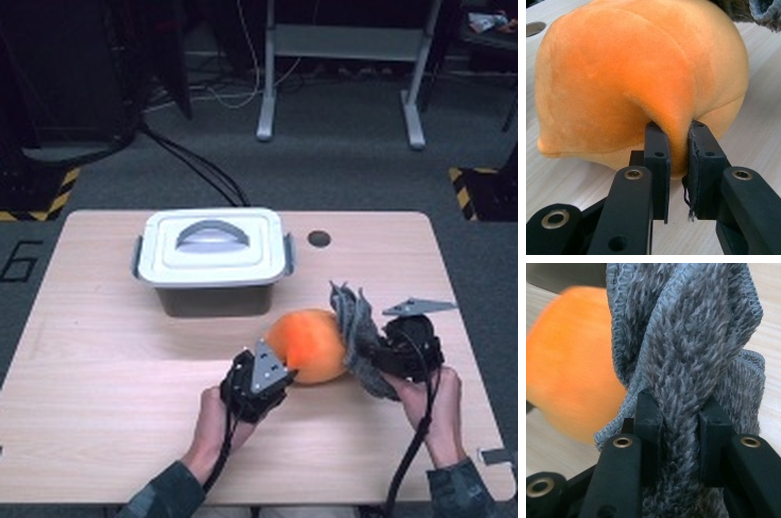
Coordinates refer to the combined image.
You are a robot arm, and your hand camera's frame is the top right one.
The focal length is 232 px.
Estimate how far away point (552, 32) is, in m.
0.10
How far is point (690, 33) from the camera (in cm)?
9.3
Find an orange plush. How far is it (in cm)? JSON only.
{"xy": [642, 79], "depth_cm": 8.3}
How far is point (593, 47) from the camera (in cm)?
8.7
